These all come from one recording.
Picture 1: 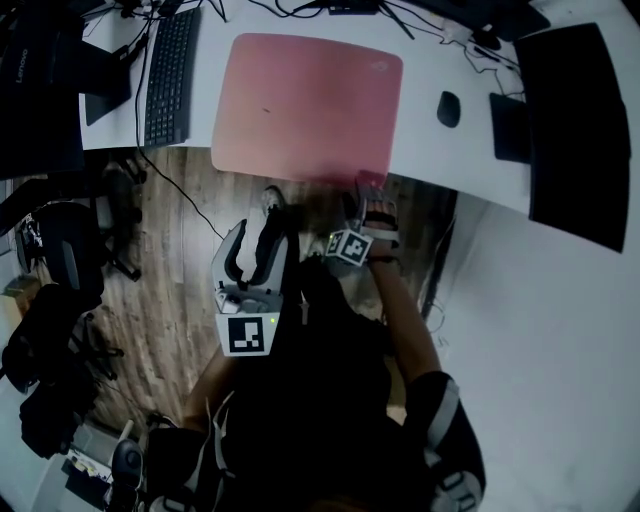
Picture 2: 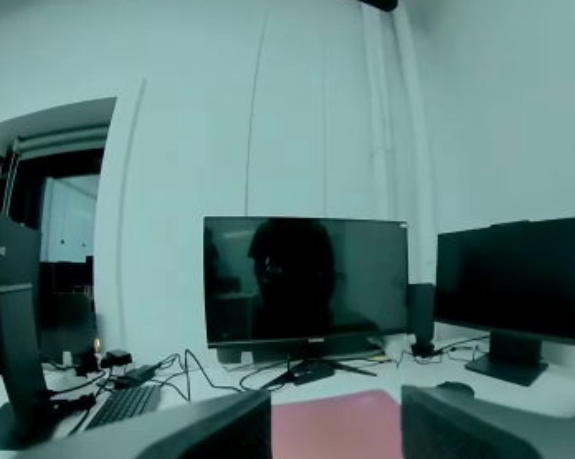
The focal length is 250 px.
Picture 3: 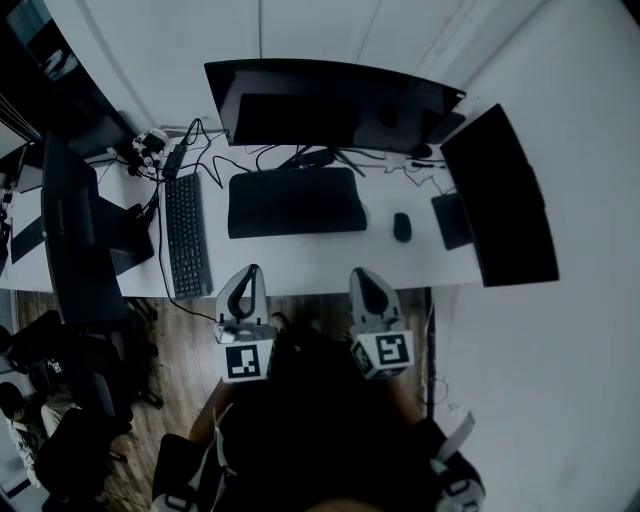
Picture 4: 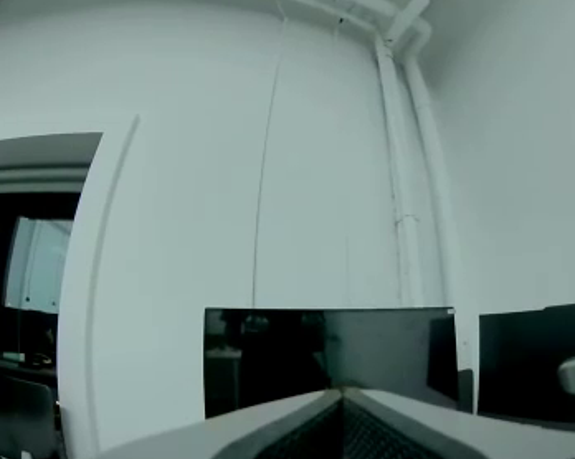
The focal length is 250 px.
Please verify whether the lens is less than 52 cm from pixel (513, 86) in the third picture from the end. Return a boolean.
false
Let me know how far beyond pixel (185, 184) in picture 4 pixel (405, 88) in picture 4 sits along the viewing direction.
approx. 49.5 cm
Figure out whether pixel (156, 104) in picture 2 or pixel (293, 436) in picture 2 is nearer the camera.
pixel (293, 436) in picture 2
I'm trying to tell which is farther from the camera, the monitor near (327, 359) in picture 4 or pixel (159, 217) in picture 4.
pixel (159, 217) in picture 4
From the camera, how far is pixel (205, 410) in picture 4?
approx. 40.8 cm
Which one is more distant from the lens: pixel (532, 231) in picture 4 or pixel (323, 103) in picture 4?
pixel (323, 103) in picture 4
